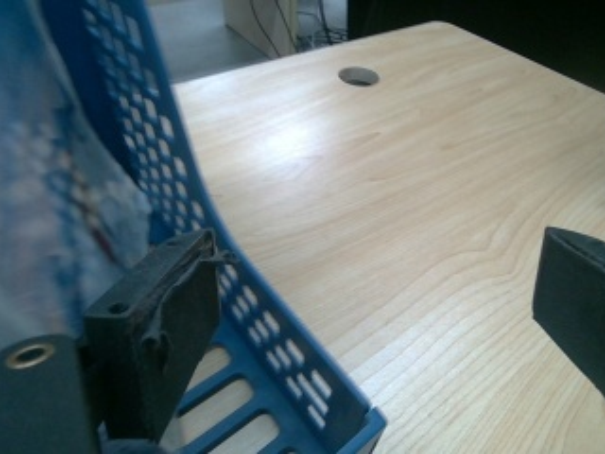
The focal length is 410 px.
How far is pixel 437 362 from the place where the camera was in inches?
9.38

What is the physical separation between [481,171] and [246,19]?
1819mm

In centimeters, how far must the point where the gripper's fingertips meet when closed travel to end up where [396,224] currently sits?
21.3

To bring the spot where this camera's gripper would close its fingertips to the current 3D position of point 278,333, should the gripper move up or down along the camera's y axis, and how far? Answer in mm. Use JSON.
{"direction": "down", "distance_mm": 39}

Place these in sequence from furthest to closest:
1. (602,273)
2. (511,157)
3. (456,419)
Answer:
(511,157), (456,419), (602,273)

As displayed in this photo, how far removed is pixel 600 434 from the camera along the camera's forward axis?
210 mm

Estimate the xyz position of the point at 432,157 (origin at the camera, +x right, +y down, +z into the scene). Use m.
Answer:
(0.123, -0.065, 0.380)

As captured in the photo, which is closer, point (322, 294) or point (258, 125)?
point (322, 294)

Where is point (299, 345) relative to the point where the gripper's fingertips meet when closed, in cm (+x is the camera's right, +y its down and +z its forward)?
(-1.9, 3.9, 4.8)

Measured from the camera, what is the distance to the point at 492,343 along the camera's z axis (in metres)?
0.25

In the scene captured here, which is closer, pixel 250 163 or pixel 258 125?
pixel 250 163

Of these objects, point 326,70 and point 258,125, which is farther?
point 326,70

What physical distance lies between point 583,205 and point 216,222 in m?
0.33

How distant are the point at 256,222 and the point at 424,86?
11.56 inches

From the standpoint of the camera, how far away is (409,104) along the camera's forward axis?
1.457 ft

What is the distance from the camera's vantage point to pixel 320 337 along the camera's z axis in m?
0.25

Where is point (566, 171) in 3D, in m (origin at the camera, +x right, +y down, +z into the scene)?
(0.253, -0.054, 0.374)

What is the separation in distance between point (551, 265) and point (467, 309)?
0.626ft

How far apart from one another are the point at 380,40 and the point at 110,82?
1.423 ft

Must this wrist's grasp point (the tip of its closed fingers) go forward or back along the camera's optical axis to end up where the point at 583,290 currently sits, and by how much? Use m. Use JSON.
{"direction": "back", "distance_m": 0.036}

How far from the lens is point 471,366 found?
0.24m

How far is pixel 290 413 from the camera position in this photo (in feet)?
0.70

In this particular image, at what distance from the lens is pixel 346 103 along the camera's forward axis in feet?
1.45

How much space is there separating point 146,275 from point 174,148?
121 millimetres

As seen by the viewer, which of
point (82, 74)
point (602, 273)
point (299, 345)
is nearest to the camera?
point (602, 273)

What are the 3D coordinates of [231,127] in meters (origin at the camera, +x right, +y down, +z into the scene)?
(-0.067, -0.096, 0.401)

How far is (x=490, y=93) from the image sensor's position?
0.47m
